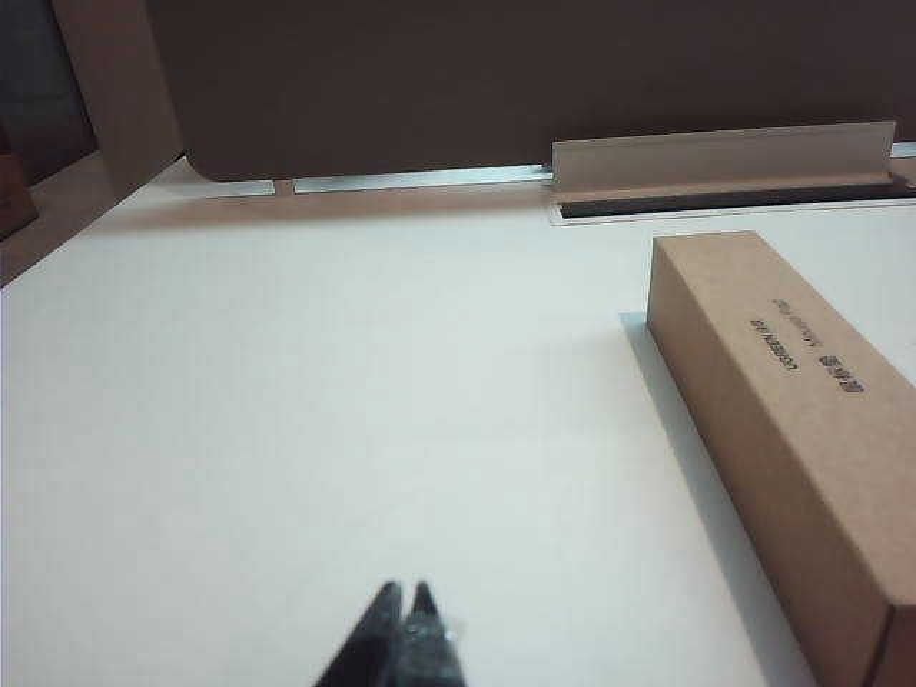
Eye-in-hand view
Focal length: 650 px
Operator: Do we move right or left to line up with the long brown cardboard box at 803,414?
Robot: right
Operator: How much approach distance remains between the fingertips and the long brown cardboard box at 803,414 (centimeters)? Just the number.
Robot: 15.2
